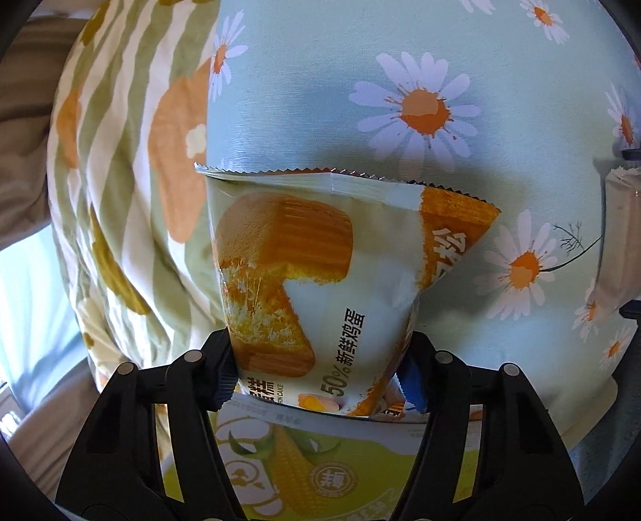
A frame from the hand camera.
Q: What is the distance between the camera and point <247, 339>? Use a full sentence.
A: Seen from the camera, point <247, 339> lies at a depth of 7.9 centimetres.
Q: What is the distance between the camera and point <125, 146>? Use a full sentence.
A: Seen from the camera, point <125, 146> lies at a depth of 33.3 centimetres.
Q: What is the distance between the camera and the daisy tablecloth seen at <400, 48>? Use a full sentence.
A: Seen from the camera, the daisy tablecloth seen at <400, 48> lies at a depth of 7.7 centimetres.
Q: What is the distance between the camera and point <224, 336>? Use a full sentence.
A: Seen from the camera, point <224, 336> lies at a depth of 8.8 centimetres.
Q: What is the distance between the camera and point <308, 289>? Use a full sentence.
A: Seen from the camera, point <308, 289> lies at a depth of 7.0 centimetres.
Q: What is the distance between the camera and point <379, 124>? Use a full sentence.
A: Seen from the camera, point <379, 124> lies at a depth of 9.1 centimetres.
